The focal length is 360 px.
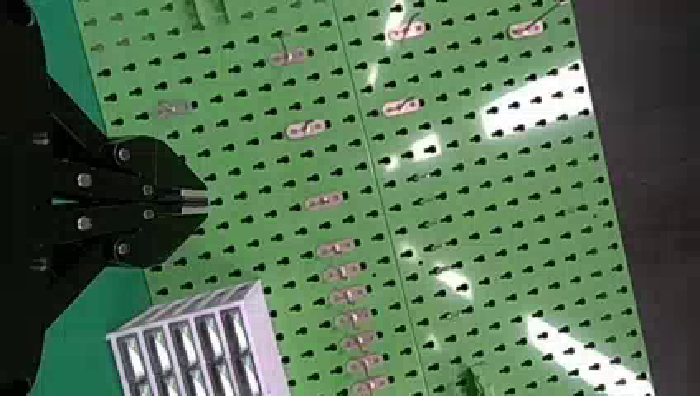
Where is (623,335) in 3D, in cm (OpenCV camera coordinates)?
(60.4, 29.7, 77.3)

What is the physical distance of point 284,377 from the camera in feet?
2.334

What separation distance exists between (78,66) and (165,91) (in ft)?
0.513

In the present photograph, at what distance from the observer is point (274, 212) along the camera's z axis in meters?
0.739

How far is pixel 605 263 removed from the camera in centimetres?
76.6

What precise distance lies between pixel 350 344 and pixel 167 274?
1.294 ft

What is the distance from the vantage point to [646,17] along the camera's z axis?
32.10 inches

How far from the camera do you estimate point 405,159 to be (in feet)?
2.401

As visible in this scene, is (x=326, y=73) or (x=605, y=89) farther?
(x=605, y=89)

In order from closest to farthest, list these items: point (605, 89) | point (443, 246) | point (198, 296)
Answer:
1. point (198, 296)
2. point (443, 246)
3. point (605, 89)

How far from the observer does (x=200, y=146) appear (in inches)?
27.70

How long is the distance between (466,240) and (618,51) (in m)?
0.574

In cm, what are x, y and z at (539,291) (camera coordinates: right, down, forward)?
(41.0, 19.5, 75.8)

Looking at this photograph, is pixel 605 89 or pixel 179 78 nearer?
pixel 179 78

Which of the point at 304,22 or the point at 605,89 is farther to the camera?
the point at 605,89

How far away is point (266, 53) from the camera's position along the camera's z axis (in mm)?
711

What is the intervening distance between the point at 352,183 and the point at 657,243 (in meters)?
0.756

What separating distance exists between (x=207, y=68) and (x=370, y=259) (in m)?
0.506

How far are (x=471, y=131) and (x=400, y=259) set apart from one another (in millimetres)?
305

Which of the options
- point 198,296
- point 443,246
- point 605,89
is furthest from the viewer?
point 605,89

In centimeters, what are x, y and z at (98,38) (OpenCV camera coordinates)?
(-48.9, -31.7, 69.2)

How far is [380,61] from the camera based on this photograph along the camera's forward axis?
75.0 centimetres

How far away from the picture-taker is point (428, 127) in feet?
2.465
